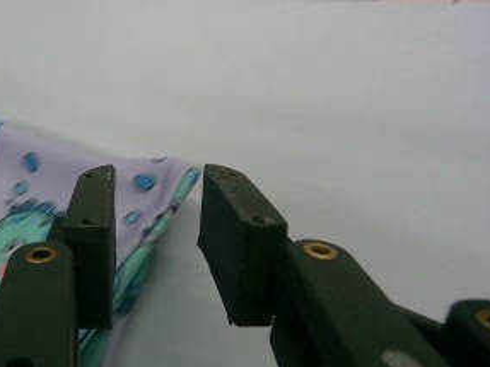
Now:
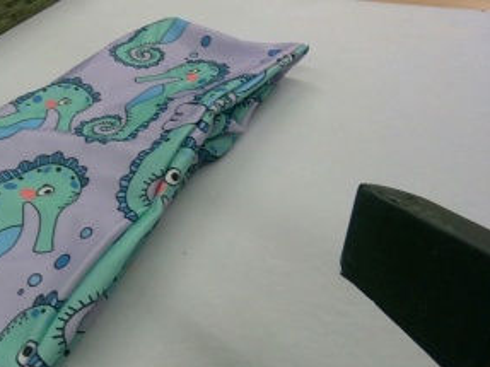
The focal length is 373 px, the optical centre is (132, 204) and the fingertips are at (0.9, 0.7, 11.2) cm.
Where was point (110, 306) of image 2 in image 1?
out of view
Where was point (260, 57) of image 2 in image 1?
[124, 204]
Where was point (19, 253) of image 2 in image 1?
out of view
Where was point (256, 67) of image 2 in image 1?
[119, 246]
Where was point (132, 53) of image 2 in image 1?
out of view
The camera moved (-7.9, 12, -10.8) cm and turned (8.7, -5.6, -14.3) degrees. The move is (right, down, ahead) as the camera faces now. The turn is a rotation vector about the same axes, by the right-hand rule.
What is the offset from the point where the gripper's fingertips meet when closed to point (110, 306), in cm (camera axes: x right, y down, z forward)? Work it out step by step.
In image 1: out of view, so can't triangulate
Depth by eye ≈ 16.3 cm
Right of the camera = (x − centre x) × depth ÷ focal length = (110 − 132) × 16.3 ÷ 373 = -1.0 cm
Down from the camera = (y − centre y) × depth ÷ focal length = (306 − 204) × 16.3 ÷ 373 = 4.5 cm
From the fingertips = (right, down, depth) − fingertips = (-1.0, 4.5, 16.3) − (0.9, 0.7, 11.2) = (-1.9, 3.8, 5.1) cm
Would the fingertips close on that exact spot? no
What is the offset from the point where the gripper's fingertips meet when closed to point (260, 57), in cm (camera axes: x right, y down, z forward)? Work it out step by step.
In image 1: (124, 204)
Lens distortion: small
Without the rotation = (124, 204) rotated by (-8.7, 5.6, 14.3) degrees = (153, 263)
Shift in y = 263 − 57 = 206 px
Pixels from centre = 263 − 204 = 59 px
Depth = (focal length × move down − pixels from centre × move ahead) ÷ shift = (373 × 12 − 59 × (-10.8)) ÷ 206 = (4476 − (-637.2)) ÷ 206 = 5113.2 ÷ 206 = 24.8 cm
Right of the camera = (x − centre x) × depth ÷ focal length = (260 − 132) × 24.8 ÷ 373 = 8.5 cm
Down from the camera = (y − centre y) × depth ÷ focal length = (57 − 204) × 24.8 ÷ 373 = -9.8 cm
From the fingertips = (right, down, depth) − fingertips = (8.5, -9.8, 24.8) − (0.9, 0.7, 11.2) = (7.6, -10.5, 13.6) cm
Would the fingertips close on that exact spot? no
